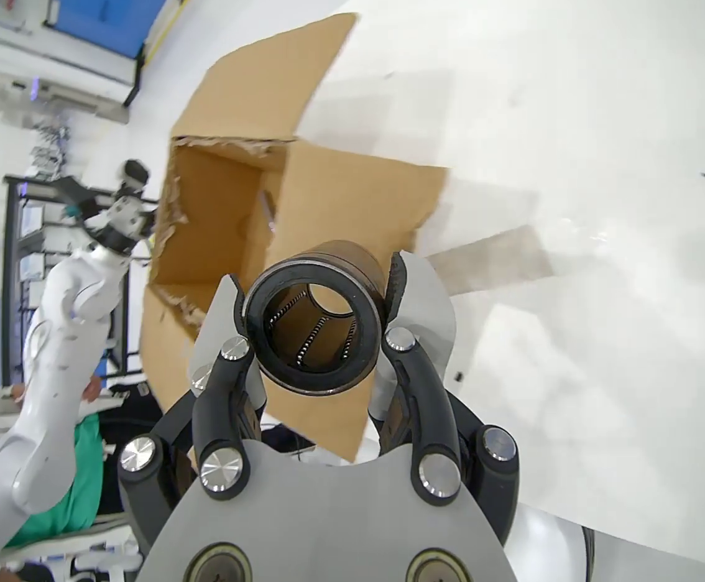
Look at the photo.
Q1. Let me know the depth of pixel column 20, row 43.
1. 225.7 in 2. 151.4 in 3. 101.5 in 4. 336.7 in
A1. 3

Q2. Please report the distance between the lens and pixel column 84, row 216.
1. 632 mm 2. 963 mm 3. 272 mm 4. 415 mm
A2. 4

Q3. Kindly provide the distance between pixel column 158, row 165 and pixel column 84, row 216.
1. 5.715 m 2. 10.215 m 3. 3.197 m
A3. 3

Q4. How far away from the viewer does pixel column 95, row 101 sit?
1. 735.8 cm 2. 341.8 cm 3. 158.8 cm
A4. 2

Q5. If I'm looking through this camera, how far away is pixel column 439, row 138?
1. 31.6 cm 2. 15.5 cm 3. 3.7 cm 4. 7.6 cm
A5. 1

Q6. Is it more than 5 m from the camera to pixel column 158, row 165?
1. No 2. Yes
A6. 1

